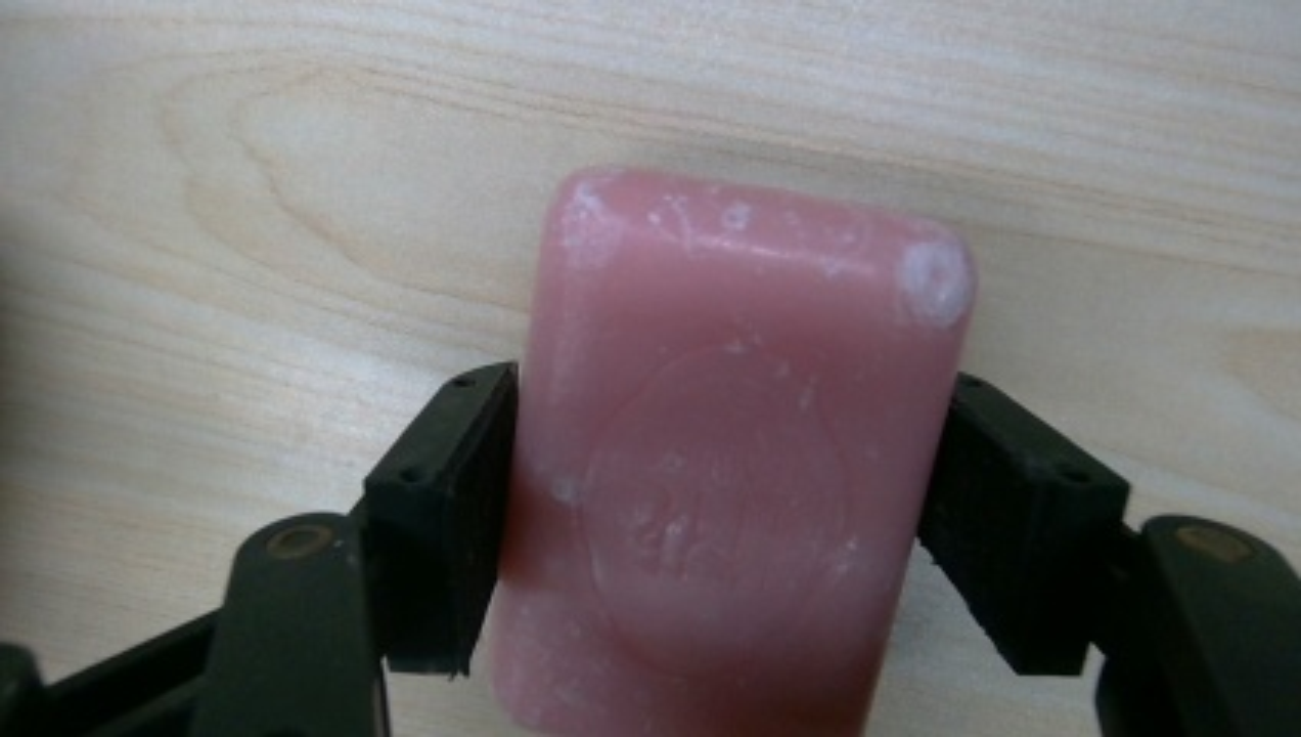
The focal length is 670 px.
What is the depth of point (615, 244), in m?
0.07
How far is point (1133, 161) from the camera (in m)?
0.10
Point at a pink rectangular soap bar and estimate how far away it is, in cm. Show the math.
Pixel: (753, 311)
Opposite edges: (516, 439), (919, 501)
Size in pixels = √((919 - 516)² + (501 - 439)²) = 408 px
Physical size ≈ 4.7 cm
Distance = focal length · physical size / size in pixels = 670 · 4.7 / 408 = 7.7 cm
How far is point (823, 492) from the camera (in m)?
0.07
